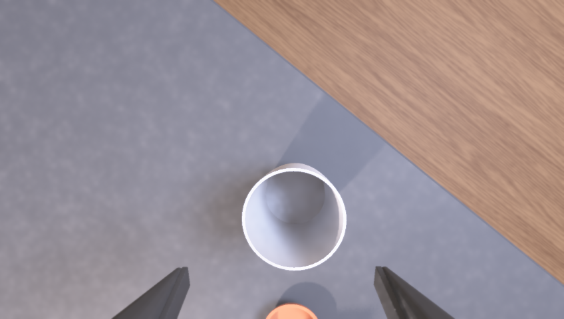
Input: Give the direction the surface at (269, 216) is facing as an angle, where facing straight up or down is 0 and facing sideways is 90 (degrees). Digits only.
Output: 85
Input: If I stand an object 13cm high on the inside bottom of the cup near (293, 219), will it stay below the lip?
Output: No.
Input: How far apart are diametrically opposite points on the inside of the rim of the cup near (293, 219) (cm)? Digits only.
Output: 6
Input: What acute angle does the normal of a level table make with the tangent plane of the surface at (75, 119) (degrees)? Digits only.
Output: 90
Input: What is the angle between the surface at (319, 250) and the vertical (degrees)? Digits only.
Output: 1
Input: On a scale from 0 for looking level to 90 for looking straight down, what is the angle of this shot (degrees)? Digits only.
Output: 85
